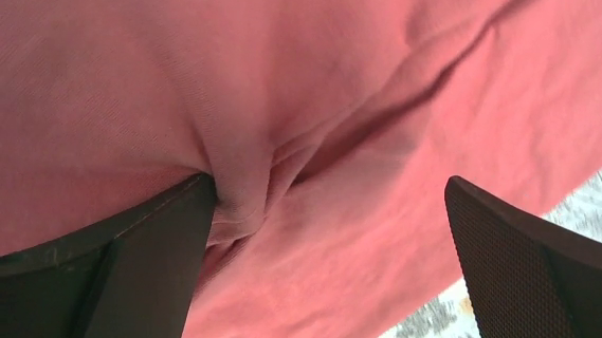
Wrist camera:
By how much should the gripper move forward to bring its tips level with the pink cloth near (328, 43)? Answer in a sentence. Answer: Depth-wise, along the approach, the pink cloth lies in front of the fingers by 2.9 cm.
